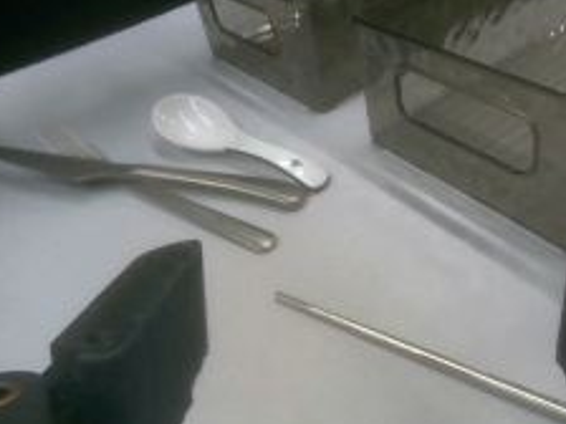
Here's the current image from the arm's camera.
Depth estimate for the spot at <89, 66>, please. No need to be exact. The distance from the camera to the spot at <89, 66> is 0.49 meters.
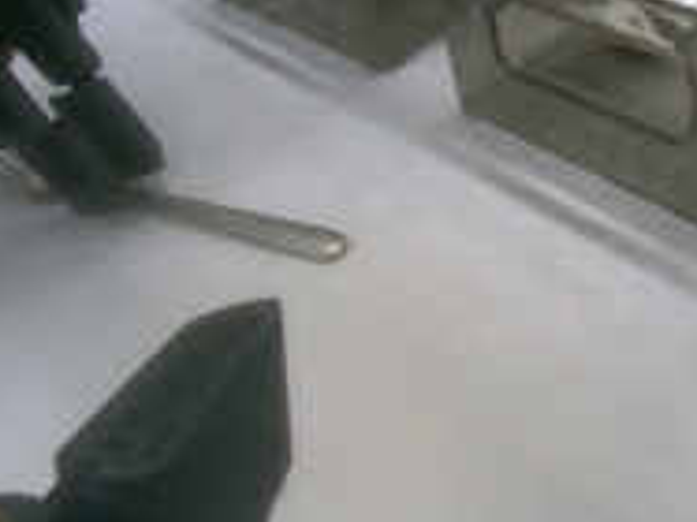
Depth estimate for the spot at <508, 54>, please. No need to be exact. The distance from the camera to the spot at <508, 54> is 0.28 meters.
